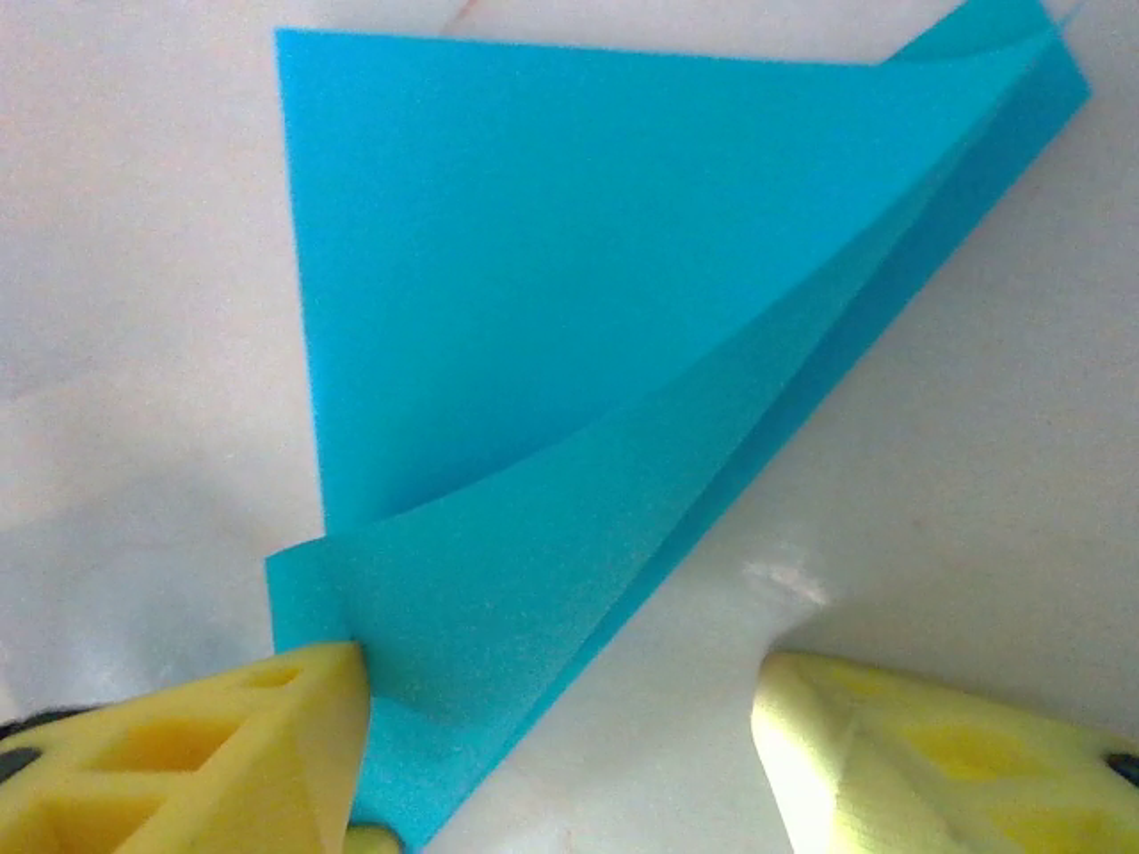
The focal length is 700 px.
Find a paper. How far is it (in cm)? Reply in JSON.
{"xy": [588, 356], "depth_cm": 7.8}
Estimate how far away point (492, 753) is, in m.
0.109
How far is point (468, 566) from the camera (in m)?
0.086
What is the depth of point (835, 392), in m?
0.075
